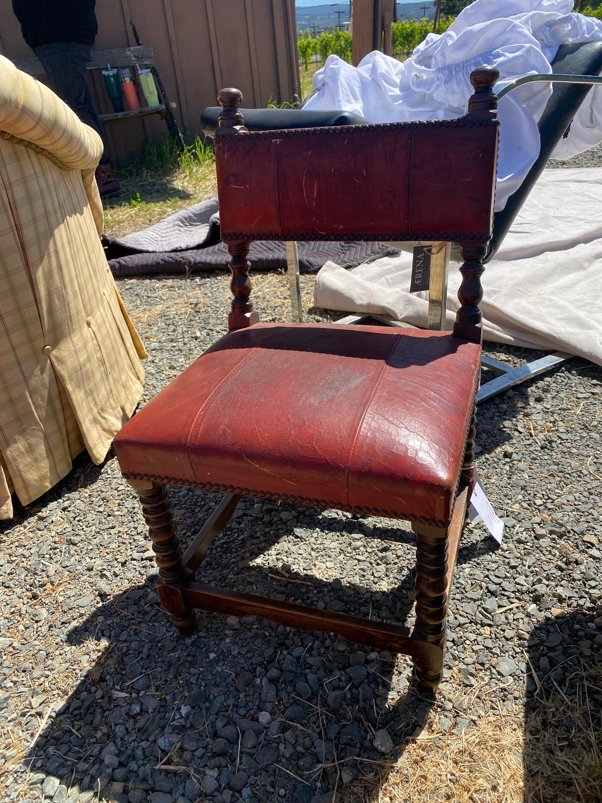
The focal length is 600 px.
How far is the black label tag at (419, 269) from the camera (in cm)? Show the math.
Edges: (422, 245), (419, 291)
Actual span: about 15.0 cm
Span in the image = sqrt((422 - 419)^2 + (291 - 245)^2) = 46 px
Depth = focal length * actual span / span in the image = 600 * 15.0 / 46 = 195.7 cm
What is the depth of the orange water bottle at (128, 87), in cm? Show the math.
Edges: (123, 69), (135, 110)
Actual span: about 38.8 cm
Span in the image = sqrt((135 - 123)^2 + (110 - 69)^2) = 43 px
Depth = focal length * actual span / span in the image = 600 * 38.8 / 43 = 541.4 cm
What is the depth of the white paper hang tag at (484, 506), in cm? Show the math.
Edges: (476, 469), (499, 543)
Actual span: about 19.9 cm
Span in the image = sqrt((499 - 476)^2 + (543 - 469)^2) = 77 px
Depth = focal length * actual span / span in the image = 600 * 19.9 / 77 = 155.1 cm
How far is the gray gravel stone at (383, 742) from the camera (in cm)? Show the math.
Edges: (383, 729), (383, 753)
Actual span: about 4.8 cm
Span in the image = 753 - 729 = 24 px
Depth = focal length * actual span / span in the image = 600 * 4.8 / 24 = 120.0 cm
